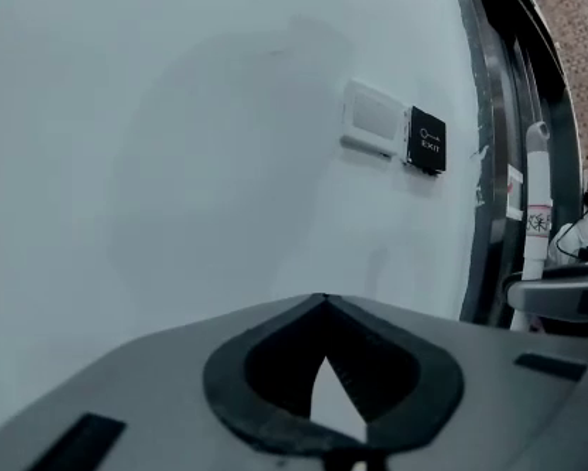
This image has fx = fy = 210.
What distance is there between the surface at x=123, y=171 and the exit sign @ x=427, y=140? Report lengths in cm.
The distance is about 37.6 cm.
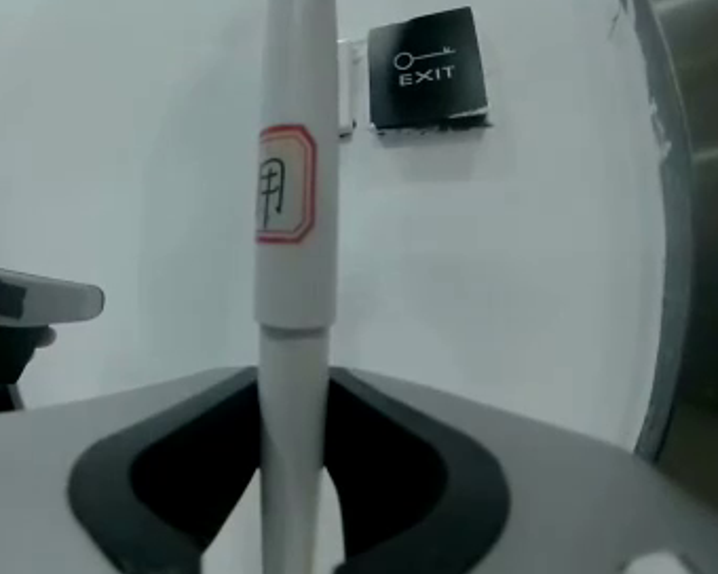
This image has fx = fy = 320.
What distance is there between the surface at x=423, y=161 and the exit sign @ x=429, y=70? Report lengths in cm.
The distance is about 6.7 cm.
